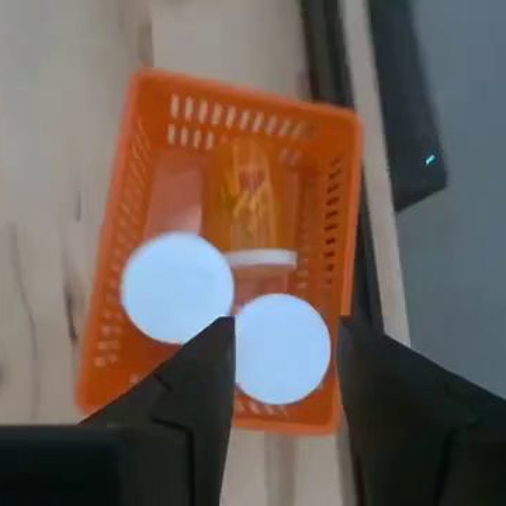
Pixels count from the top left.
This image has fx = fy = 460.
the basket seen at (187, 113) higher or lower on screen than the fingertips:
Higher.
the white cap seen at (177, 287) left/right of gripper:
Left.
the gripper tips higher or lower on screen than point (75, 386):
Higher.
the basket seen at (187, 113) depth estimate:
9.0 inches.
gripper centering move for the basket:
Left by 1.5 inches, up by 1.7 inches.
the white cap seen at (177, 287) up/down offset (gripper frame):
Down by 0.9 inches.
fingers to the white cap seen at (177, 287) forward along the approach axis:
2.9 inches.
